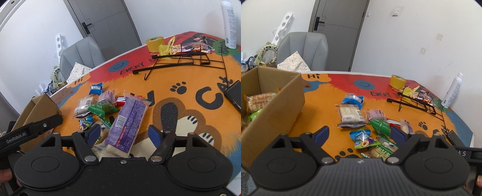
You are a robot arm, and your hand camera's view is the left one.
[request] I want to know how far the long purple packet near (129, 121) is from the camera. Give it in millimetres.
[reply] 197 millimetres
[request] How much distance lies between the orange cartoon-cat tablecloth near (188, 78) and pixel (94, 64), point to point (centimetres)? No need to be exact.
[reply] 96 centimetres
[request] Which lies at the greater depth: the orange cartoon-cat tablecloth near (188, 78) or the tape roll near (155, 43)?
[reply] the tape roll
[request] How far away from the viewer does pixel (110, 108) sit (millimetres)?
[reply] 257 millimetres
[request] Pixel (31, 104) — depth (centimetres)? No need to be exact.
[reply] 36 centimetres
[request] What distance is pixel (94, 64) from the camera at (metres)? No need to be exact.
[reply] 1.05 metres
